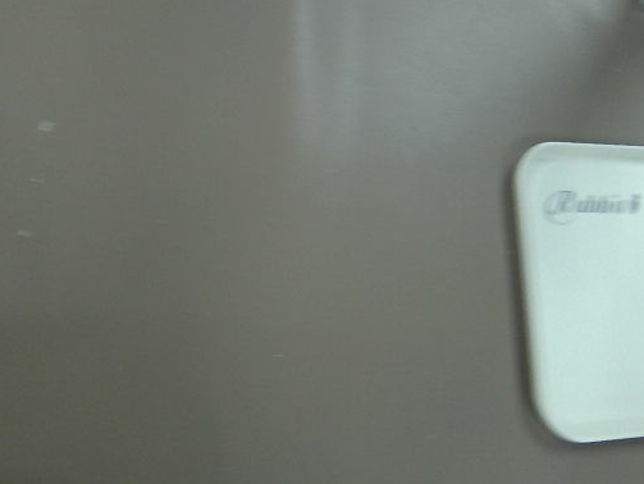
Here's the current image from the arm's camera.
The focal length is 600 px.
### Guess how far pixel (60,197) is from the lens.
Approximately 37.2 centimeters.

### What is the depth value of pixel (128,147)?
Approximately 38.9 centimeters.

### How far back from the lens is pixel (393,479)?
Approximately 38.6 centimeters.

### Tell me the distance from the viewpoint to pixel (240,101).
Approximately 41.5 centimeters.

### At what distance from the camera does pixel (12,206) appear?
Approximately 36.4 centimeters.

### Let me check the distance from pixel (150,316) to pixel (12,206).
Approximately 10.8 centimeters.

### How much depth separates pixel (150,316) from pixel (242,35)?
Approximately 5.6 centimeters.

